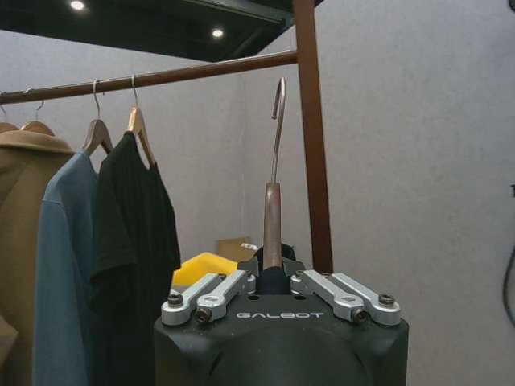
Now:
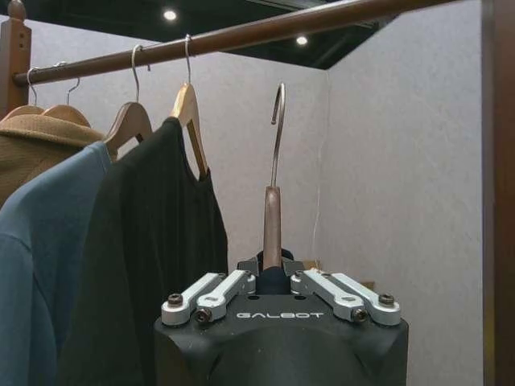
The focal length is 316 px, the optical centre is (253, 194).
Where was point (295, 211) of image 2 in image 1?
[224, 193]
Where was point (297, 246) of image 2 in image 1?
[227, 224]
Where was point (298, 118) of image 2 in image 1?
[219, 111]
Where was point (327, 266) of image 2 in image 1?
[254, 236]
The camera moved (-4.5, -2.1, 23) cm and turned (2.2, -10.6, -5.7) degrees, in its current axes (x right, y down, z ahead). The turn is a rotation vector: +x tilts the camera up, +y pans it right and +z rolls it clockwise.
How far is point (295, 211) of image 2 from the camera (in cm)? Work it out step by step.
Match in image 1: (224, 193)
Lens distortion: small
With the camera's turn undone = (224, 193) rotated by (-2.2, 10.6, 5.7) degrees = (282, 205)
Disparity in x = 282 - 295 = -13 px
Pixels from centre = 282 - 253 = 29 px
Depth = (focal length × move right - pixels from centre × move ahead) / disparity = (316 × (-4.5) - 29 × 23) / (-13) = (-1422 - 667) / (-13) = -2089 / (-13) = 160.7 cm
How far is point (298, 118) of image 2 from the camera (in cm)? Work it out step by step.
Match in image 1: (219, 111)
Lens distortion: small
With the camera's turn undone = (219, 111) rotated by (-2.2, 10.6, 5.7) degrees = (285, 124)
Disparity in x = 285 - 298 = -13 px
Pixels from centre = 285 - 253 = 32 px
Depth = (focal length × move right - pixels from centre × move ahead) / disparity = (316 × (-4.5) - 32 × 23) / (-13) = (-1422 - 736) / (-13) = -2158 / (-13) = 166.0 cm
